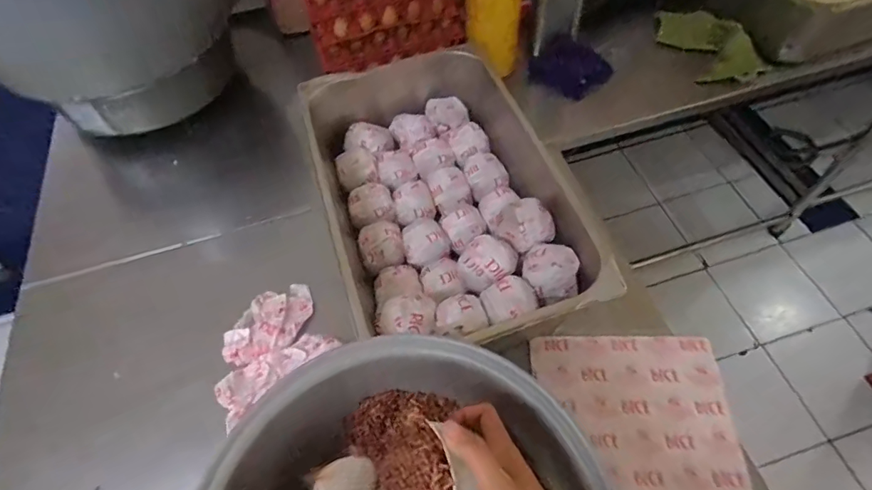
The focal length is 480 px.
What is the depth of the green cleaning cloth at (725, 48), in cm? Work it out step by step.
Endpoints: (656, 15), (770, 67)
Actual size ≈ 25.7 cm
Size in pixels = sqrt((770 - 656)^2 + (67 - 15)^2) = 125 px
Distance = focal length * actual size / size in pixels = 480 * 25.7 / 125 = 98.7 cm
